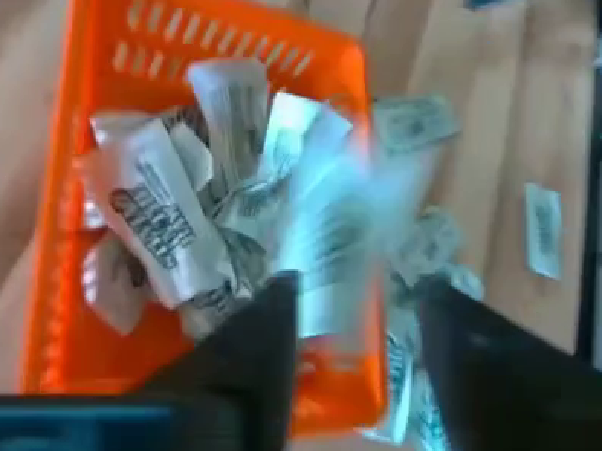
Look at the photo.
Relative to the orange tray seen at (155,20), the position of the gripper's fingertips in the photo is lower.
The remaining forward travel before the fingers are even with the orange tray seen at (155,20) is 10.0 centimetres.
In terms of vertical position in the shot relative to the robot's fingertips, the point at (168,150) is further up.
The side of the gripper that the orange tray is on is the left.
